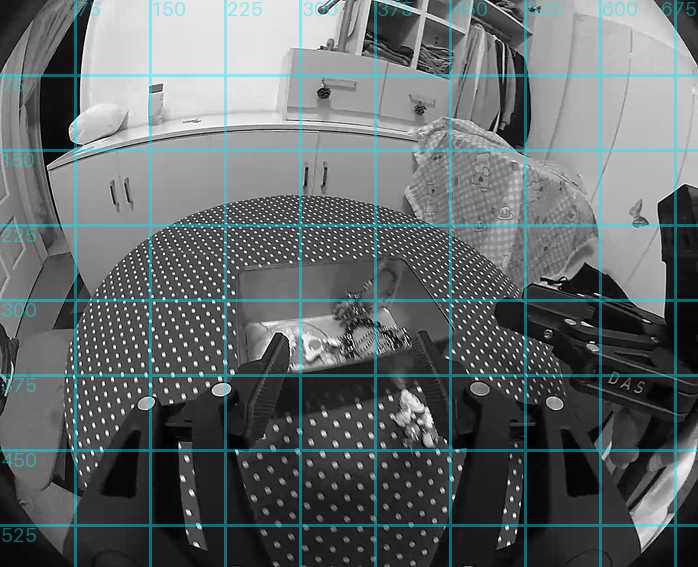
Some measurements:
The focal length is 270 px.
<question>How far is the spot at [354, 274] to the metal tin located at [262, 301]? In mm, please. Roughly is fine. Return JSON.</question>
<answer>{"estimate_mm": 81}</answer>
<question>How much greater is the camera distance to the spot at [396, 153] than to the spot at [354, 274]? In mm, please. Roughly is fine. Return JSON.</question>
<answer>{"estimate_mm": 748}</answer>
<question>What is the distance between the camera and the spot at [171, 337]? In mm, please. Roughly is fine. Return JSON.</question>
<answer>{"estimate_mm": 200}</answer>
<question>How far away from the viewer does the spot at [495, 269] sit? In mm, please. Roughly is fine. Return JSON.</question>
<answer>{"estimate_mm": 368}</answer>
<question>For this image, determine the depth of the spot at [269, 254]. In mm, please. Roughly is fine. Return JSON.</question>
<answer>{"estimate_mm": 319}</answer>
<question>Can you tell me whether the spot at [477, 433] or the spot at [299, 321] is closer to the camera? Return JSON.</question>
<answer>{"estimate": "spot at [477, 433]"}</answer>
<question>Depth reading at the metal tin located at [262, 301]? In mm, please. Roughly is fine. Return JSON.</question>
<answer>{"estimate_mm": 215}</answer>
